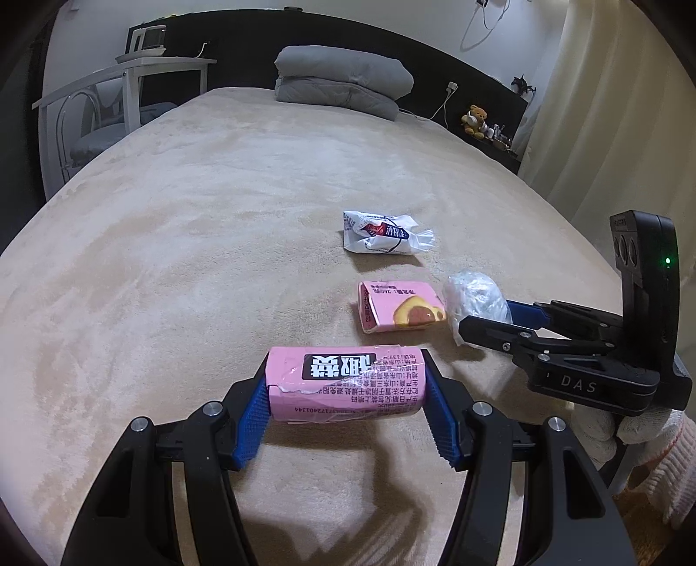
<question>Would you say the bag at pixel (x=476, y=301) sits under 10 in away from the camera?</question>
<answer>yes</answer>
<question>Which is the far one, the box at pixel (x=400, y=307) or the teddy bear at pixel (x=474, y=120)?</question>
<answer>the teddy bear</answer>
<question>Which object lies further away from the lens, the folded grey blanket at pixel (x=344, y=87) or pixel (x=129, y=322)?</question>
<answer>the folded grey blanket at pixel (x=344, y=87)</answer>
<question>Which one is deeper in the image, pixel (x=415, y=84) or the pink packet at pixel (x=346, y=388)?</question>
<answer>pixel (x=415, y=84)</answer>
<question>Find the depth of pixel (x=244, y=395).</question>
<answer>3.3 in</answer>
<question>What distance is there between the bag at pixel (x=476, y=301) and the pink packet at pixel (x=346, y=388)?</question>
<answer>5.0 in</answer>
<question>Range to the bed at pixel (x=174, y=261)?</question>
<answer>7.2 in</answer>
